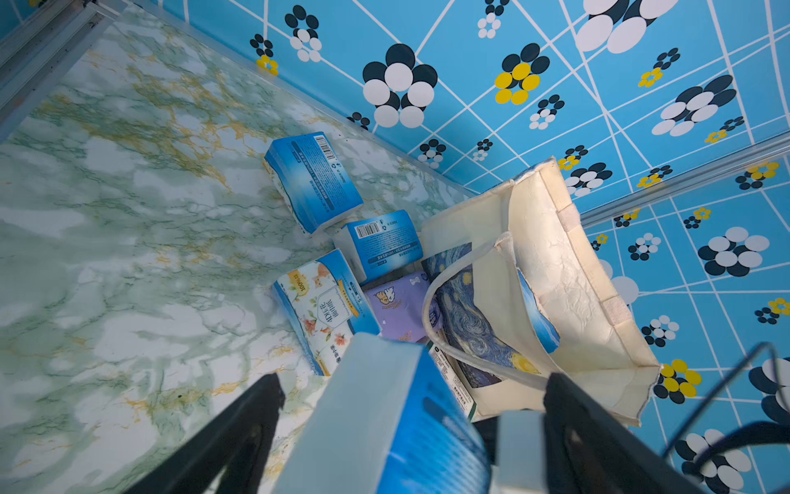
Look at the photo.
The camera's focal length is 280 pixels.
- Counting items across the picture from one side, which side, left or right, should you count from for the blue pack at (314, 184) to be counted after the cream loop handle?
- Right.
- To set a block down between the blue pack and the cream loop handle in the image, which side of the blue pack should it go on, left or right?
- Right.
